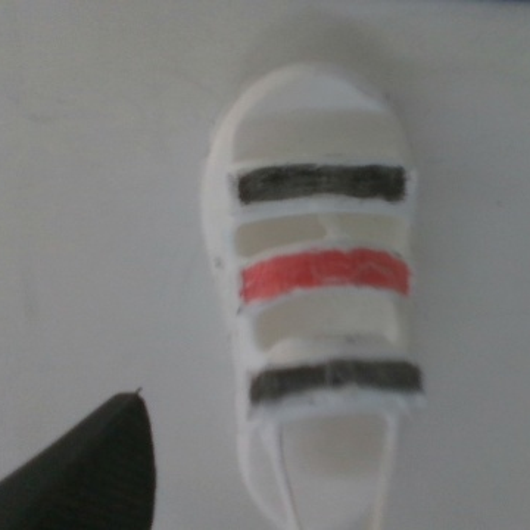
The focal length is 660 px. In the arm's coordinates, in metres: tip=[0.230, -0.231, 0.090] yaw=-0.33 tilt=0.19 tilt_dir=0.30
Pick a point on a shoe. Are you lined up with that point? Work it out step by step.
Shoe: at (321, 295)
Going straight down, the gripper lands at: (335, 361)
Gap right in the picture ≈ -0.001 m
Gap up in the picture ≈ 0.013 m
Picture right, in the arm's axes = (cos(yaw), sin(yaw)) = (cos(-0.33), sin(-0.33)) = (0.946, -0.324)
Picture up, in the arm's axes = (-sin(yaw), cos(yaw)) = (0.324, 0.946)
Move = gap right × picture right + gap up × picture up = -0.001 × (0.946, -0.324) + 0.013 × (0.324, 0.946) = (0.003, 0.013) m
Target = tip + move = (0.230, -0.231) + (0.003, 0.013) = (0.233, -0.218) m
Length of the move = √(0.003² + 0.013²) = 0.013 m
Lined up (within 0.02 m)? 0.013 < 0.02, so yes
